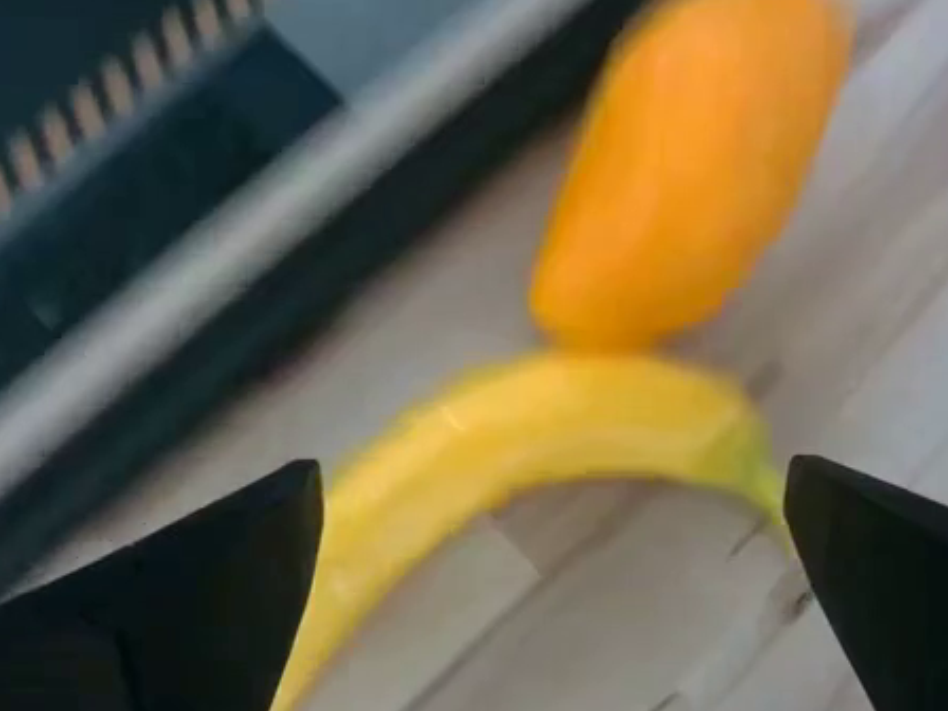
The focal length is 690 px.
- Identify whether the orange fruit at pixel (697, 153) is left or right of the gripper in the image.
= right
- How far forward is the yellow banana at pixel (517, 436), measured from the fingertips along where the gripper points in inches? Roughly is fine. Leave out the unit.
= 2
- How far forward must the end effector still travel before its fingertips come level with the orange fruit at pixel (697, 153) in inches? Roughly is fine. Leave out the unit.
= 3
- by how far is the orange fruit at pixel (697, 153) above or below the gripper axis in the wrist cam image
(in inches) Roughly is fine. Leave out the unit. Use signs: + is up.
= 2
